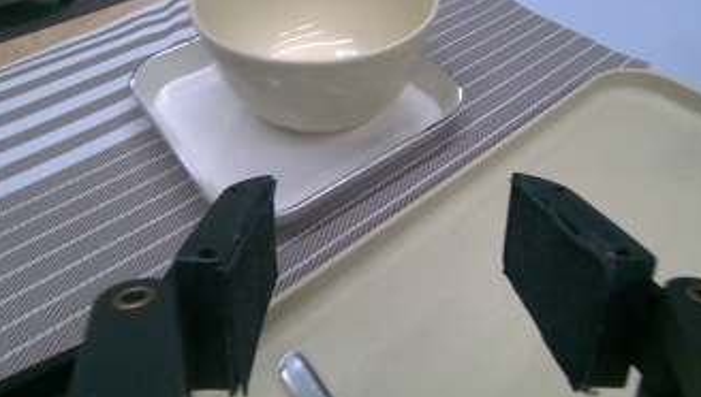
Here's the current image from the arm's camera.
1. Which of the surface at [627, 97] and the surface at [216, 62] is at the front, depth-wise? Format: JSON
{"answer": "surface at [216, 62]"}
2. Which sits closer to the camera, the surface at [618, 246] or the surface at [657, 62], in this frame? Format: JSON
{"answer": "surface at [618, 246]"}
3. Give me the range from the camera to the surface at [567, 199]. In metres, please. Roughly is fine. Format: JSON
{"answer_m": 0.09}
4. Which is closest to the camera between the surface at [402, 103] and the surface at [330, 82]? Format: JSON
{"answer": "surface at [330, 82]"}
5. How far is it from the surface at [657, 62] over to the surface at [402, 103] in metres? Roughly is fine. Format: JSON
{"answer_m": 0.18}
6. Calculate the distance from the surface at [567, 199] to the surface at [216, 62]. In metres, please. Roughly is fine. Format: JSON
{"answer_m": 0.17}
